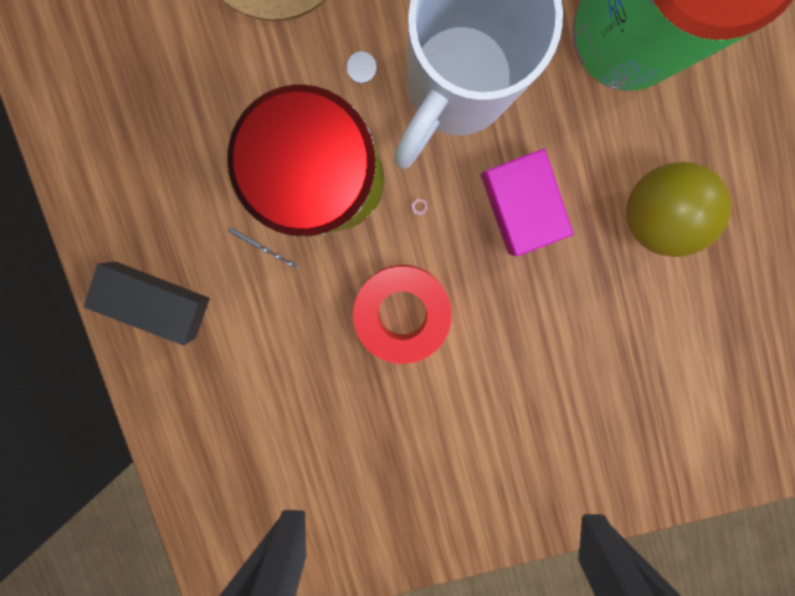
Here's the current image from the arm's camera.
the ball less than 50cm from the end effector fingertips yes
If I'm the end effector, what's the offset to the block located at (145,302) from my fingertips (cm)? left: 17cm; up: 1cm; forward: 22cm
what's the side-to-side gap from the fingers to the can located at (304,162)
In cm, please. left: 5cm
For the next grasp on the spot at pixel (650,319), shift left or shift right? right
